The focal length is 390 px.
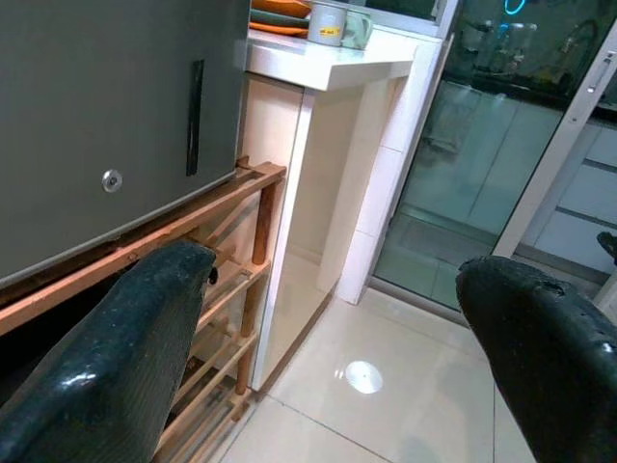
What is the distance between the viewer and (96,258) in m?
0.345

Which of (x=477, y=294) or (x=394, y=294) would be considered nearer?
(x=477, y=294)

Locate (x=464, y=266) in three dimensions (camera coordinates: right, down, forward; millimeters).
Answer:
(40, 10, 102)

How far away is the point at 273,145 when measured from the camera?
1.945 ft

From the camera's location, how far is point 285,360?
1.064 m

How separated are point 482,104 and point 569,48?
227 millimetres

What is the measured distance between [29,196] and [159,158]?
4.94 inches

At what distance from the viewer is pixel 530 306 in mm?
74

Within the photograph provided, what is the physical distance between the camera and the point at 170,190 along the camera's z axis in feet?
1.362

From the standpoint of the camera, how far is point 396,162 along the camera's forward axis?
3.543 ft

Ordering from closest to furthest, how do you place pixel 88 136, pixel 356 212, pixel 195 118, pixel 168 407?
pixel 168 407
pixel 88 136
pixel 195 118
pixel 356 212

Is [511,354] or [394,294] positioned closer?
[511,354]

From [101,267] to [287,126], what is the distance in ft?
1.087

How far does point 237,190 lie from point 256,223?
135 millimetres

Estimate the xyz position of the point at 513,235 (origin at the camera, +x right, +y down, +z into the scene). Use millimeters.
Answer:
(614, 28, 1173)

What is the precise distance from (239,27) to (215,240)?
0.311 metres

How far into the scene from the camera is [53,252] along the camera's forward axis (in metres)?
0.312

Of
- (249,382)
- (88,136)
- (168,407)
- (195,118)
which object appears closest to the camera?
(168,407)

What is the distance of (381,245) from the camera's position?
4.207 ft

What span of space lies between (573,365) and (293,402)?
100.2 centimetres

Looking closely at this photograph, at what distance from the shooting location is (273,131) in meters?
0.583

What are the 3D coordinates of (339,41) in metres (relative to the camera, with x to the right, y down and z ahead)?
(0.071, -0.416, 0.882)

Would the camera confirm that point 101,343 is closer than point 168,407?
Yes
